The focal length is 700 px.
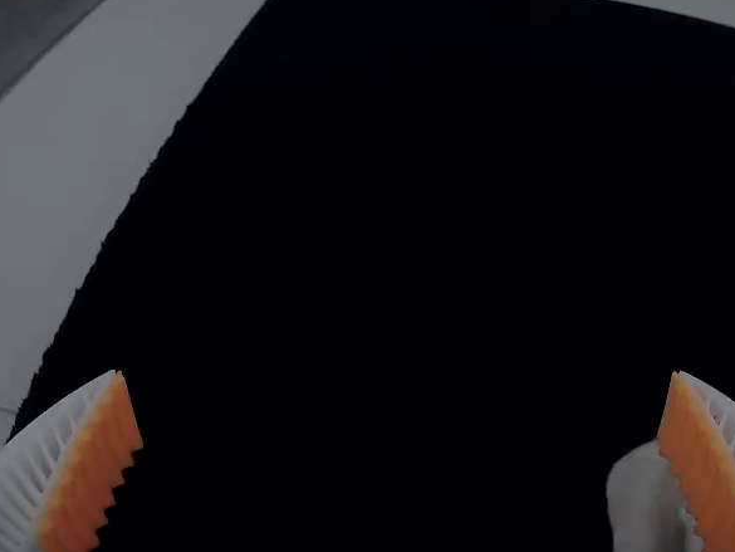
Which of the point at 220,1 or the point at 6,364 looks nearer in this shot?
the point at 6,364

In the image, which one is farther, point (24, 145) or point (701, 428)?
point (24, 145)

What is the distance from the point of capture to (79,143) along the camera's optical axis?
43.1 centimetres

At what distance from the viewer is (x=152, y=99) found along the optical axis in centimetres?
47.3

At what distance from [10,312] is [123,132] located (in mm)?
172

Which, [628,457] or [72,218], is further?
[72,218]

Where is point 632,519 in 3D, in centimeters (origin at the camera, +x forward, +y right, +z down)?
(21.0, 9.0, 8.4)

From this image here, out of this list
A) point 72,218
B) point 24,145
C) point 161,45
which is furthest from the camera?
point 161,45

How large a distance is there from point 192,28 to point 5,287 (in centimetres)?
33.9

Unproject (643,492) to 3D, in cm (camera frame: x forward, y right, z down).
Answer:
(21.4, 9.5, 7.5)

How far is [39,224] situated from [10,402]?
0.435 feet

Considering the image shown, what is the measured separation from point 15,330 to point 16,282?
3.7cm

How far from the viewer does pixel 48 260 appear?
1.128 feet

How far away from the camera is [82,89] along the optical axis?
49.5cm

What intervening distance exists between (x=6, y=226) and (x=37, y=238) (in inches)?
1.22

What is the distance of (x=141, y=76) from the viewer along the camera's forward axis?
50.4 cm

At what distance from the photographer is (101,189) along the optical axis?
39.0 centimetres

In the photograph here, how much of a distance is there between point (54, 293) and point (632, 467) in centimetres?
28.4

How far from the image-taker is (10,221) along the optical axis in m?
0.37

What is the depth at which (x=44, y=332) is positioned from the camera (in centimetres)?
30.6

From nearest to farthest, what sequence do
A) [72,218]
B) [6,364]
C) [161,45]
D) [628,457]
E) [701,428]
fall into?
1. [701,428]
2. [628,457]
3. [6,364]
4. [72,218]
5. [161,45]

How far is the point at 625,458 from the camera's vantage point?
23.6 centimetres

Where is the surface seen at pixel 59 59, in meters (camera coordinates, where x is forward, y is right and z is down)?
(0.549, -0.289, -0.199)
